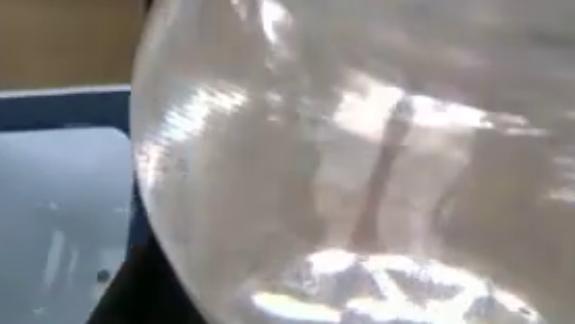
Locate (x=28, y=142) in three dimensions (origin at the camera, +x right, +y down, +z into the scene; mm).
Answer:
(-84, -7, 233)

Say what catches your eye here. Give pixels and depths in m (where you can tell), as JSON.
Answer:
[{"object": "scanner", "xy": [11, 268], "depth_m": 0.218}, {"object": "bottle", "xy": [507, 196]}]

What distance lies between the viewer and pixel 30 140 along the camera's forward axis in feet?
0.76

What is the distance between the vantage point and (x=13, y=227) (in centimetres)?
22.4

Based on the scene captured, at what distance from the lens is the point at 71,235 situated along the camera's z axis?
217 millimetres

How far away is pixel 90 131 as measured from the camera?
8.96 inches

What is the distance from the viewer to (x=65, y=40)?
1.119 ft

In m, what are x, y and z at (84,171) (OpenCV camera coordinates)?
(-0.064, 0.003, 0.224)

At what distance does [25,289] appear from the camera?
0.21 metres

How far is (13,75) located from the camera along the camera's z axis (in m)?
0.34

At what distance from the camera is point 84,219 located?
0.22m
